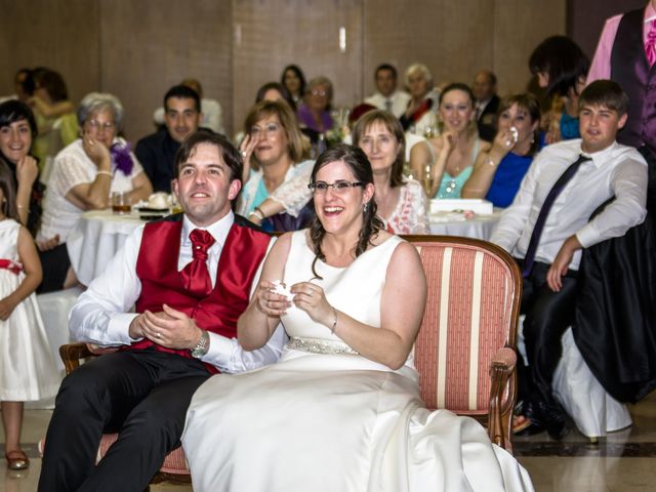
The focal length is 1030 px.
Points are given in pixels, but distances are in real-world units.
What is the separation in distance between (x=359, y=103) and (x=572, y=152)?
22.7ft

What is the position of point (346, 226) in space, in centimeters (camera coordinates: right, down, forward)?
(6, -6, 305)

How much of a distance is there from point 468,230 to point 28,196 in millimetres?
2257

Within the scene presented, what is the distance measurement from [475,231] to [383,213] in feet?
2.25

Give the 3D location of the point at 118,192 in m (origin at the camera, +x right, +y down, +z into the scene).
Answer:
(-1.12, -0.29, 5.51)

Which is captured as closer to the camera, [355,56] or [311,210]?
[311,210]

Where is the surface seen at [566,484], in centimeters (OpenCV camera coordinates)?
(86, 86, 373)

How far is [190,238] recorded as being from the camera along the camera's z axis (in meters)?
3.20

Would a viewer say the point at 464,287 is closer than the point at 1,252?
Yes

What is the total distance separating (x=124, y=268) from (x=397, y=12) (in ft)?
27.5

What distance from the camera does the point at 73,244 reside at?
17.0 ft

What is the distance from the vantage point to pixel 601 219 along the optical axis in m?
4.11

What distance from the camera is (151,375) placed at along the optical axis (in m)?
3.04

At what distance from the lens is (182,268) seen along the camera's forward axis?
126 inches

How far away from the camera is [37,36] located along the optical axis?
11047 mm

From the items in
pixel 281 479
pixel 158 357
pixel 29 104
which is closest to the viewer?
pixel 281 479

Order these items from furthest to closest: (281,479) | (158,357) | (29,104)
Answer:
(29,104) > (158,357) > (281,479)

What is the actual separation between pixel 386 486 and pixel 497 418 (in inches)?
19.4

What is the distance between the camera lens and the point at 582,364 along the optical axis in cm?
437

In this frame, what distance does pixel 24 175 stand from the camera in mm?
5266

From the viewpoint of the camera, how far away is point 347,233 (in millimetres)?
3088

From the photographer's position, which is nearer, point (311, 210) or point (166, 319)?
point (166, 319)

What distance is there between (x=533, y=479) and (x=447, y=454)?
1436mm
